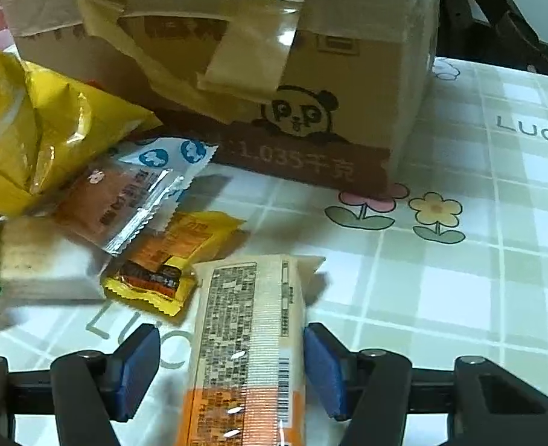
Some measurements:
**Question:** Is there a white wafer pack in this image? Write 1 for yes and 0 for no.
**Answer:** 1

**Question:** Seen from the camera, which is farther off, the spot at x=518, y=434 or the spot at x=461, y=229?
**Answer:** spot at x=461, y=229

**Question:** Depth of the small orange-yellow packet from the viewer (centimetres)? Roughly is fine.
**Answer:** 21

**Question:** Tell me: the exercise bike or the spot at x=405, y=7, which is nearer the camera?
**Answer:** no exercise bike in this image

